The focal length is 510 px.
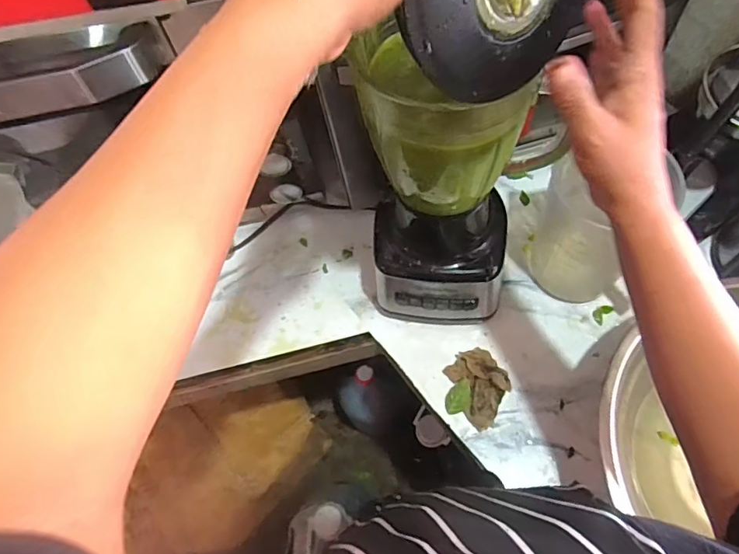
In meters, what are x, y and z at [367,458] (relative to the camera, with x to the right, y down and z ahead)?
(-0.003, 0.440, 1.270)

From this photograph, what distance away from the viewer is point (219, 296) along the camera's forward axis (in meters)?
0.715

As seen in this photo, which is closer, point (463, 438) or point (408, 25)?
point (408, 25)

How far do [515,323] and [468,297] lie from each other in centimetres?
10.6

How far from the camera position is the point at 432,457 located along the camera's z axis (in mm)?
1053

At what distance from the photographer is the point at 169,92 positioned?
0.581 ft

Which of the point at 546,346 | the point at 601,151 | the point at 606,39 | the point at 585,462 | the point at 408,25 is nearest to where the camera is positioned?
the point at 408,25

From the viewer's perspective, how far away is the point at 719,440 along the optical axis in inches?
12.19

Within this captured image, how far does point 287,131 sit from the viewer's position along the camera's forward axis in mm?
613

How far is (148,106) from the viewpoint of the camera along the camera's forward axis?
180mm

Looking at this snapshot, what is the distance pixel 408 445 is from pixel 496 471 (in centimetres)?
50.5

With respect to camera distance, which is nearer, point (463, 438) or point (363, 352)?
point (463, 438)

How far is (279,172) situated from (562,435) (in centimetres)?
46.2

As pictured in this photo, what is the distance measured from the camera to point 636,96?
11.65 inches

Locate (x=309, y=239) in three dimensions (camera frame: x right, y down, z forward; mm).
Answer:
(-85, -54, 742)

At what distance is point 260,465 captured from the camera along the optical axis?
1.023m

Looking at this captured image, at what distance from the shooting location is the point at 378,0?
0.200 m

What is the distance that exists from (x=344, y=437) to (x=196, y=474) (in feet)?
1.265

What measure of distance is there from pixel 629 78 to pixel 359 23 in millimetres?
191

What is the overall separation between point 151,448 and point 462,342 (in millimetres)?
587

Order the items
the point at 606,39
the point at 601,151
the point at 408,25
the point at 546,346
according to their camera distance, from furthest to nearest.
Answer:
the point at 546,346 → the point at 606,39 → the point at 601,151 → the point at 408,25

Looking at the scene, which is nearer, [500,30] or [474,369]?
[500,30]

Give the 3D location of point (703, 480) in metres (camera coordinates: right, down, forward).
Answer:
(0.217, 0.132, 0.325)
